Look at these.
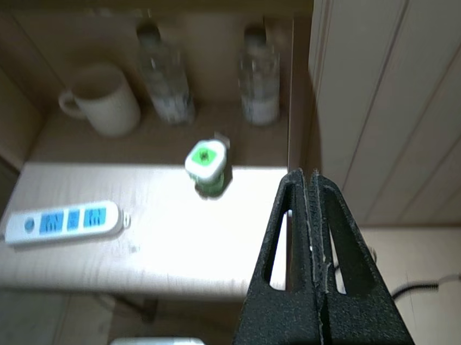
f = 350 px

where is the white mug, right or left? left
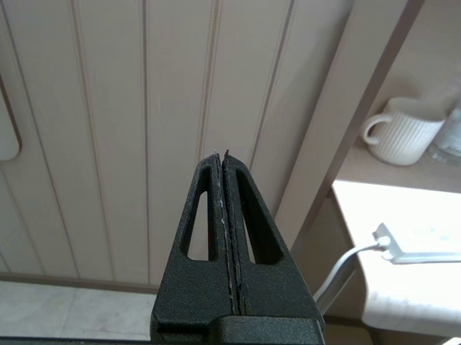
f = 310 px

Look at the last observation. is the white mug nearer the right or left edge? right
